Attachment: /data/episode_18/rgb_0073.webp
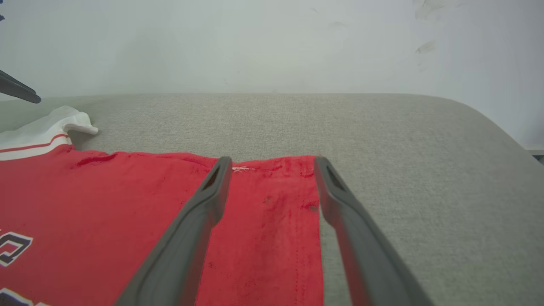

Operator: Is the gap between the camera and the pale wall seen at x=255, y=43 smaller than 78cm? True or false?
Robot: true
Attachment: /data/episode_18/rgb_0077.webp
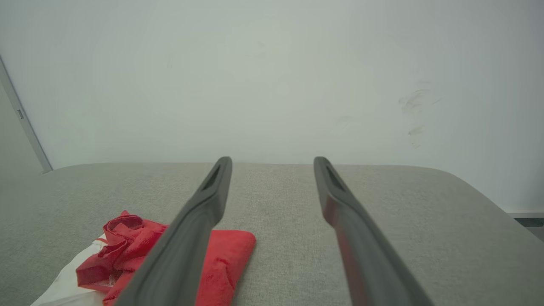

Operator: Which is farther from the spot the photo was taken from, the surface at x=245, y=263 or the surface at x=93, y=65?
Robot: the surface at x=93, y=65
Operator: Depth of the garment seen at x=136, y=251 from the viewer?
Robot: 22.0cm
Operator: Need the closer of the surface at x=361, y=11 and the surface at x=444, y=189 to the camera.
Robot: the surface at x=444, y=189
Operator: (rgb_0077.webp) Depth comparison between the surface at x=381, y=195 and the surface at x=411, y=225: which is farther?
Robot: the surface at x=381, y=195
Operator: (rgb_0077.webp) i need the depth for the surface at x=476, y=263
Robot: 23.2cm
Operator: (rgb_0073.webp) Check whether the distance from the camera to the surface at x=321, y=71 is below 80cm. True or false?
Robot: true
